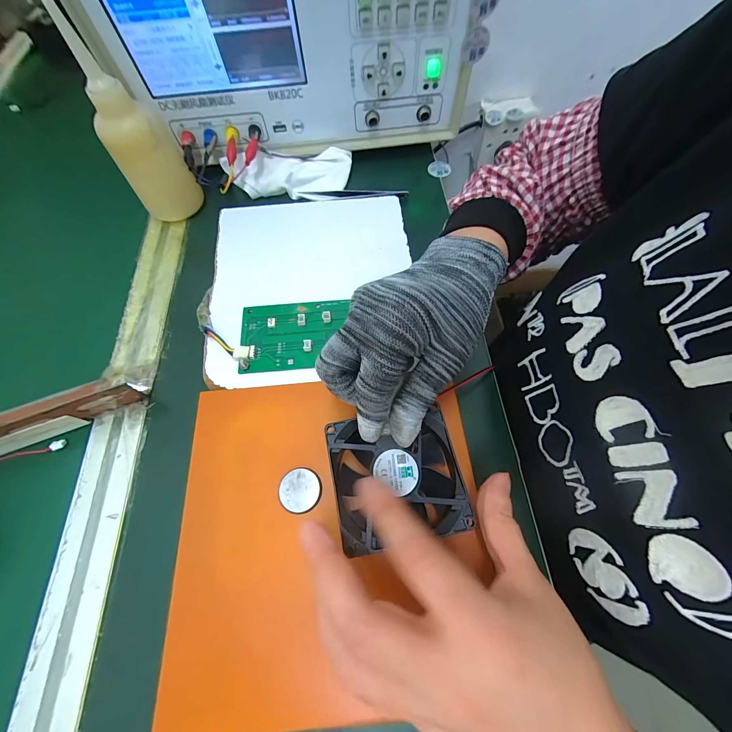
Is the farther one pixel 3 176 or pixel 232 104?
pixel 3 176

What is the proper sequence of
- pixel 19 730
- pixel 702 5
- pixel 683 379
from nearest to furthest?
pixel 683 379
pixel 19 730
pixel 702 5

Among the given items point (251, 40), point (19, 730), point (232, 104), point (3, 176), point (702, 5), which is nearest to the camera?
point (19, 730)

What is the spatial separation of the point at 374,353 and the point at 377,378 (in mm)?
14

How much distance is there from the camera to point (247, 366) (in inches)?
10.30

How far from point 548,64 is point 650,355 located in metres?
0.533

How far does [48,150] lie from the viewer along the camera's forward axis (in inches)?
20.96

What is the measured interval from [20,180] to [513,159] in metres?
0.754

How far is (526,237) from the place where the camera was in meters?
0.256

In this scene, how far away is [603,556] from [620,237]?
181mm

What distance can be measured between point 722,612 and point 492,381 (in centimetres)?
16.3

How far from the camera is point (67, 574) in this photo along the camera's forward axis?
0.721ft

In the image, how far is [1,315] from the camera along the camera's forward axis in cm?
53.6

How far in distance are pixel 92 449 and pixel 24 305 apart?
20.38 inches

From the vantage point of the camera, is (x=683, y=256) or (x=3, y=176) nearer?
(x=683, y=256)

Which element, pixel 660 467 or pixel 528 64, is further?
pixel 528 64

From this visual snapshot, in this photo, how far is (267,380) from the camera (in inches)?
10.19

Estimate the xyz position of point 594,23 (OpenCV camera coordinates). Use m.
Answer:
(0.297, -0.445, 0.411)

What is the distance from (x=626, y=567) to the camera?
157 millimetres

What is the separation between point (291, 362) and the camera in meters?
0.266

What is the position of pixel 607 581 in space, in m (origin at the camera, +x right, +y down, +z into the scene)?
(0.128, 0.114, 0.167)

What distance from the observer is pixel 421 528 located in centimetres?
14.3

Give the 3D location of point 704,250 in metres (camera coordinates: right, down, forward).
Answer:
(0.155, -0.053, 0.145)
